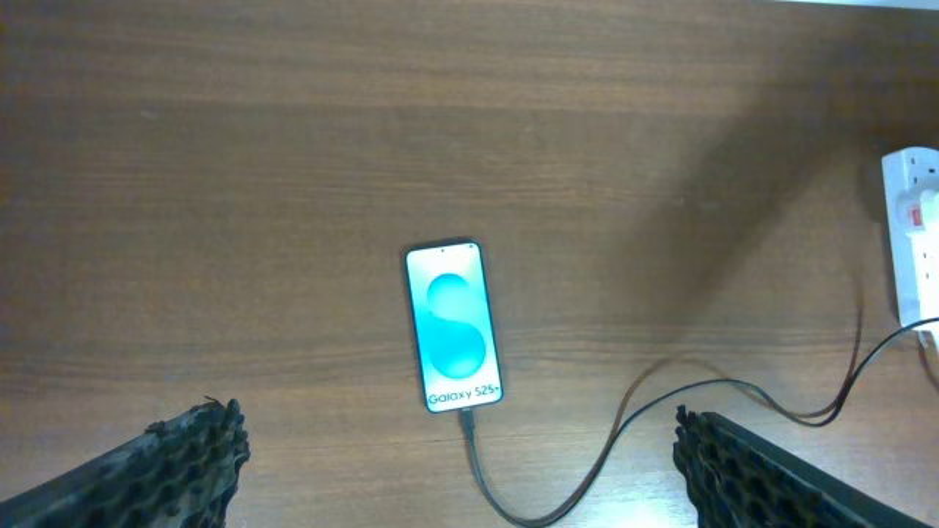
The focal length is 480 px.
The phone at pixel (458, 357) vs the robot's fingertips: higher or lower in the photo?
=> In the photo, the phone at pixel (458, 357) appears higher than the robot's fingertips.
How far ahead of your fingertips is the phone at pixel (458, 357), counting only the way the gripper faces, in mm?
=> Something like 304 mm.
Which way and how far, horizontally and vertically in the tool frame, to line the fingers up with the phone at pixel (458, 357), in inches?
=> Go 0.4 in left and 8.3 in down.
